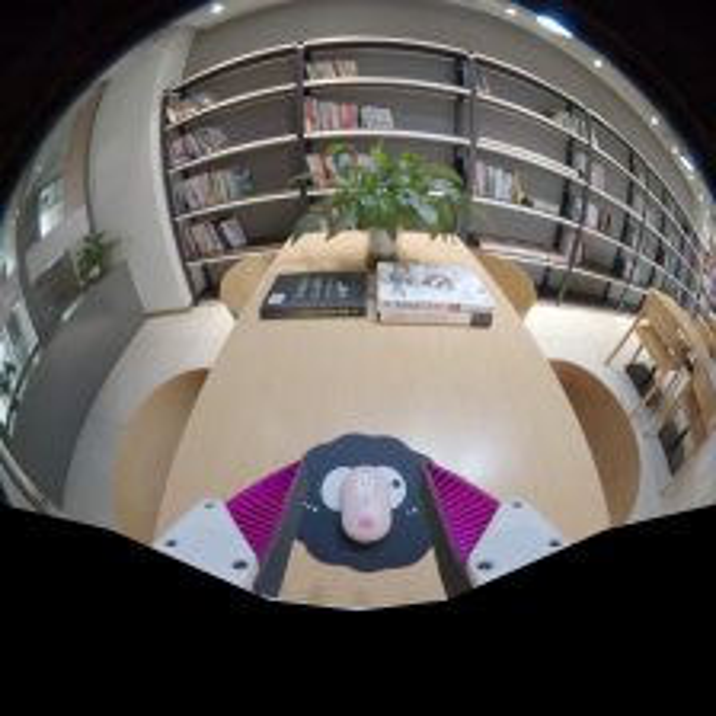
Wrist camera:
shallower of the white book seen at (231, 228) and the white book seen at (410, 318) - The white book seen at (410, 318)
